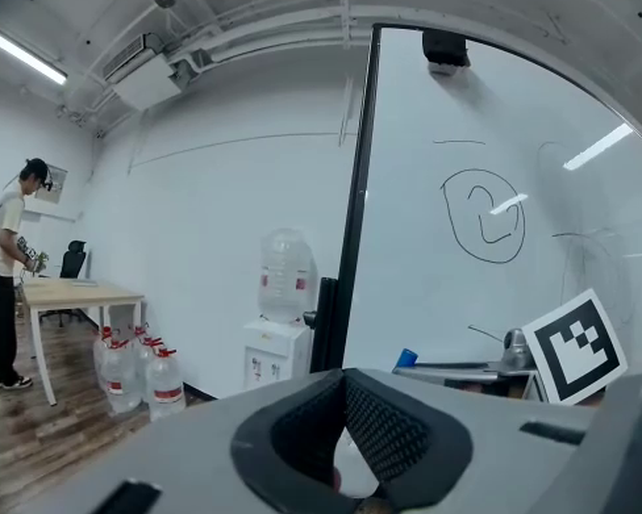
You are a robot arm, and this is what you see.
range to the surface at (437, 99) (centimeters) = 24
more distant: the surface at (266, 155) or the surface at (419, 129) = surface at (266, 155)
the surface at (174, 329) depth from viewpoint (centimeters) = 144
measured distance the surface at (228, 289) to the surface at (419, 129) (centimeters) = 138
more remote of the surface at (276, 241) and the surface at (228, 289) = surface at (228, 289)
distance camera to the surface at (240, 306) (centimeters) = 126
